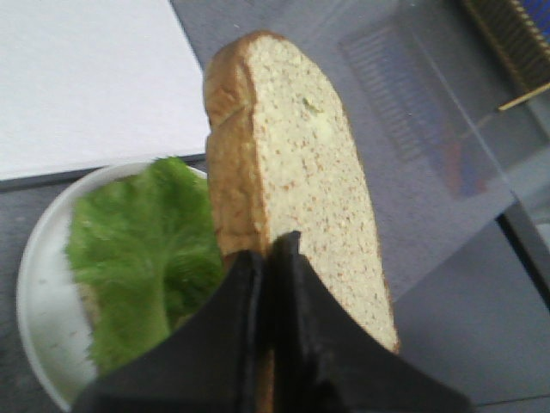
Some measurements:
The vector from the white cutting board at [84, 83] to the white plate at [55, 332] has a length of 18.4 cm.
